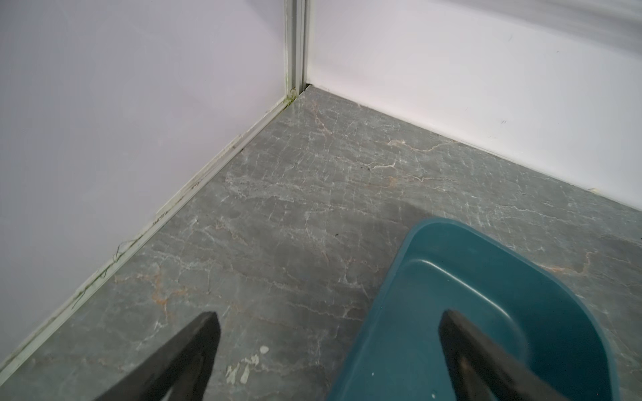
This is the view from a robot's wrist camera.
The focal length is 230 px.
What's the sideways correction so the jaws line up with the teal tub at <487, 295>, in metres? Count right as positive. +0.176
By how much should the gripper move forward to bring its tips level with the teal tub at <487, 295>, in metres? 0.108
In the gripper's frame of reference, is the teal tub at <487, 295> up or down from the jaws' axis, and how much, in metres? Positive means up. -0.108
